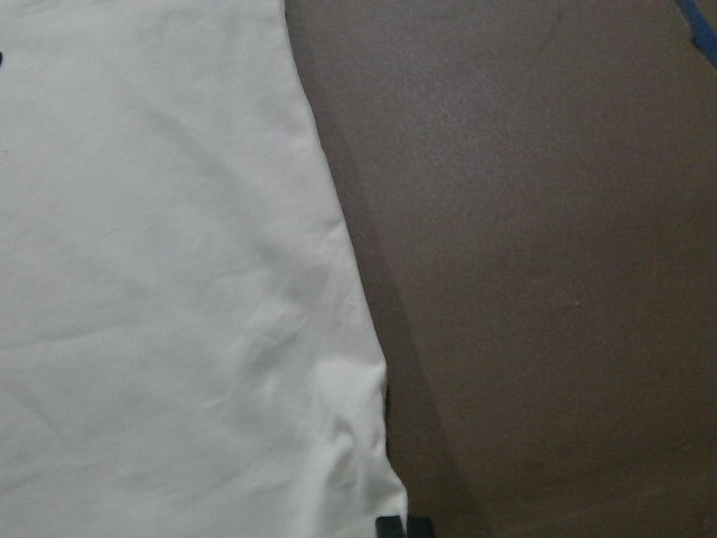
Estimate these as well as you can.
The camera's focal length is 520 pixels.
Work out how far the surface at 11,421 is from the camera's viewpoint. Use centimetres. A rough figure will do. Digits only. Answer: 19
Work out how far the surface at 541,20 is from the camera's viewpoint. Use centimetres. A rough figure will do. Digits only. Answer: 22
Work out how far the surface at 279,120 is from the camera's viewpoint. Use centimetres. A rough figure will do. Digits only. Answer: 22
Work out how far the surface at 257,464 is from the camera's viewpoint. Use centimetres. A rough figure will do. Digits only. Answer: 17
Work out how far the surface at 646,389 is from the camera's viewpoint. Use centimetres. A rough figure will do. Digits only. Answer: 16
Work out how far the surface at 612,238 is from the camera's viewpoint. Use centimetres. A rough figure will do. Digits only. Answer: 18
